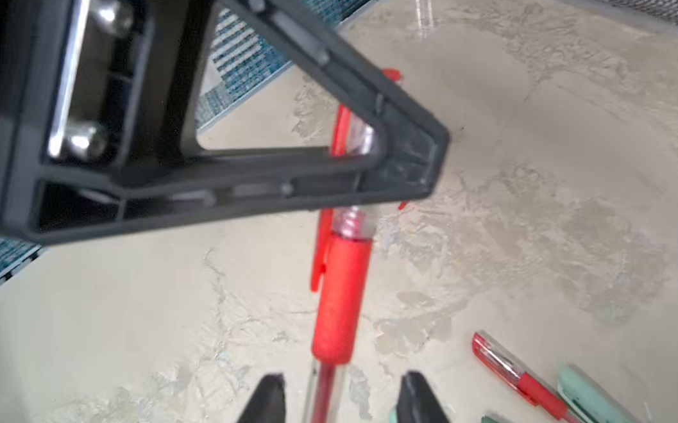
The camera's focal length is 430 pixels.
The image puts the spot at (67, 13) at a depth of 7.1 cm.
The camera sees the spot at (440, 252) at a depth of 36.1 cm.
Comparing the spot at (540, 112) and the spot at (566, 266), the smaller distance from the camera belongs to the spot at (566, 266).
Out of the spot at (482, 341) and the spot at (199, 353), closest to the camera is the spot at (482, 341).
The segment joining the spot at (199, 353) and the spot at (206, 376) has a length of 1.9 cm.
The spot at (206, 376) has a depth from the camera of 35.3 cm.
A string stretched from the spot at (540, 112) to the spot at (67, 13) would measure 42.1 cm.
